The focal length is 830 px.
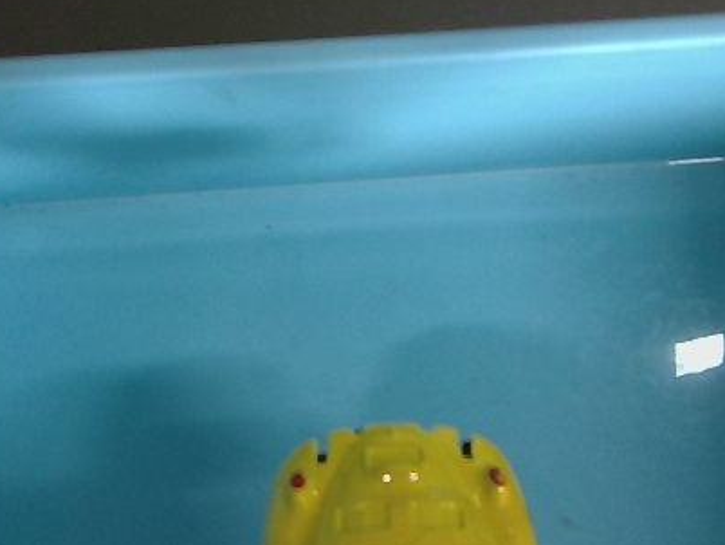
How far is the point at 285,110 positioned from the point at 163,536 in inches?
5.02

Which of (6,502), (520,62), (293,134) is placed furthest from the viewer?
(6,502)

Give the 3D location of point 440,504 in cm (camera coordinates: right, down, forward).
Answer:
(1.3, 3.7, 13.7)

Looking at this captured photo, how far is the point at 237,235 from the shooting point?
0.726 ft

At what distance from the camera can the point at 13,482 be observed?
217 mm

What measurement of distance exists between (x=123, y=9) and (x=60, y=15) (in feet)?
0.056

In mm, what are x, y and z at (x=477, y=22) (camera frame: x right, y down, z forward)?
(32, -69, 229)

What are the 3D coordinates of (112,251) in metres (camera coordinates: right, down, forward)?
(-0.066, -0.006, 0.219)

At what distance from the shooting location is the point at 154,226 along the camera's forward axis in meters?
0.220

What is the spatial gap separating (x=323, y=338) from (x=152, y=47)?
0.300 ft

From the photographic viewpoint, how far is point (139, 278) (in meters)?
0.219

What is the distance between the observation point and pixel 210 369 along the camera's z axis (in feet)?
0.723

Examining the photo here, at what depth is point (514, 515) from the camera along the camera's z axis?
0.144m

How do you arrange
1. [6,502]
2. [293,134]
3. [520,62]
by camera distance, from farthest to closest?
[6,502] > [293,134] > [520,62]

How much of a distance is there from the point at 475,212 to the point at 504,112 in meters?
0.065

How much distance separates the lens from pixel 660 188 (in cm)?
22.9

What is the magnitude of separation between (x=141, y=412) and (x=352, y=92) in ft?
0.388

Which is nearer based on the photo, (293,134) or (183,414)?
(293,134)

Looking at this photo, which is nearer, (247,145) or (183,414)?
(247,145)

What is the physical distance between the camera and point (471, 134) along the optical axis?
7.11 inches

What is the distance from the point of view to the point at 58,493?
0.218m

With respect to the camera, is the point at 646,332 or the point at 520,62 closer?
the point at 520,62

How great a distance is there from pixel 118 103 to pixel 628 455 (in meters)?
0.164
